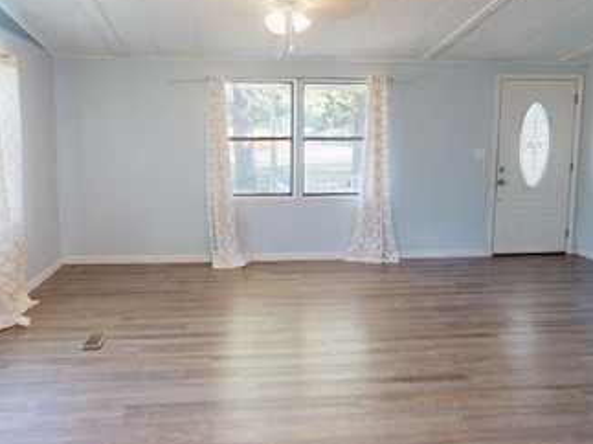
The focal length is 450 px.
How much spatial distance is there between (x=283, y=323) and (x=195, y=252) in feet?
6.44

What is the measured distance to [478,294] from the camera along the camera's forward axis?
4.24 meters

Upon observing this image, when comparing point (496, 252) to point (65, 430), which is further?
point (496, 252)

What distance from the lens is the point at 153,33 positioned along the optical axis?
12.7 feet

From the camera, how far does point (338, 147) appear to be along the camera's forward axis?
5.12 m

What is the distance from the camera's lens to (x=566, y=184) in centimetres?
553

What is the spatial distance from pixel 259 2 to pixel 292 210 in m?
2.40

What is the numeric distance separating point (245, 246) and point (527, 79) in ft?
12.3

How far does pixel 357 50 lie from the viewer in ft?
15.0

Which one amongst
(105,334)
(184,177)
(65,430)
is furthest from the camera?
(184,177)

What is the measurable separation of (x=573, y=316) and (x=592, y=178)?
2353 millimetres

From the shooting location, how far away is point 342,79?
16.2 ft

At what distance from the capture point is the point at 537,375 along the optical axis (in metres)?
2.87

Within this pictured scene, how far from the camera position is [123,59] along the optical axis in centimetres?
453

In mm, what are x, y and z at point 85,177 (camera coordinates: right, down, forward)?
(-2315, -497, 4706)

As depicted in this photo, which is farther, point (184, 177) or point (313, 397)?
point (184, 177)

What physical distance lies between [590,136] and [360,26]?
3234 mm

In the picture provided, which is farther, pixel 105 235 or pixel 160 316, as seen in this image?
pixel 105 235

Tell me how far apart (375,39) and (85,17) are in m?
2.61

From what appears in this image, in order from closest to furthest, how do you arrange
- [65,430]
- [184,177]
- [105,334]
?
[65,430] < [105,334] < [184,177]

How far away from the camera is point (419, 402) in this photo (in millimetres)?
2526

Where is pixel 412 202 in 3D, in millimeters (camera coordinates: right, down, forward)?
(1294, -243, 5292)

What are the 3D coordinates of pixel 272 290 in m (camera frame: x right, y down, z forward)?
(-0.24, 0.61, 4.17)
